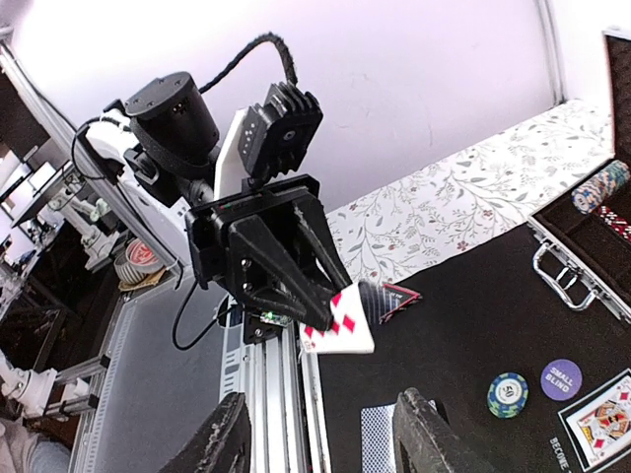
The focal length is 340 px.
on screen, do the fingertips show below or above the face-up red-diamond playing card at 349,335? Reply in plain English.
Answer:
The fingertips appear below the face-up red-diamond playing card at 349,335 in the picture.
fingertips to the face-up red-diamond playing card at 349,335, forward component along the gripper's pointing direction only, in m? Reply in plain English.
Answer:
Depth-wise, along the approach, the face-up red-diamond playing card at 349,335 lies in front of the fingers by 0.067 metres.
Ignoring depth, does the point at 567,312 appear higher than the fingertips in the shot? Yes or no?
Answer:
Yes.
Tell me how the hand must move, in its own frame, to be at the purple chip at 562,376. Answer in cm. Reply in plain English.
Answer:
The TCP reaches the purple chip at 562,376 after a tool-frame translation of 25.5 centimetres to the right, 16.0 centimetres down and 11.3 centimetres forward.
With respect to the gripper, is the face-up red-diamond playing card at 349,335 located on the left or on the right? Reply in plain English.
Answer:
The side of the gripper that the face-up red-diamond playing card at 349,335 is on is the right.
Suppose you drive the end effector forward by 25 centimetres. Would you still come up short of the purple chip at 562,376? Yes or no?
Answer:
No.
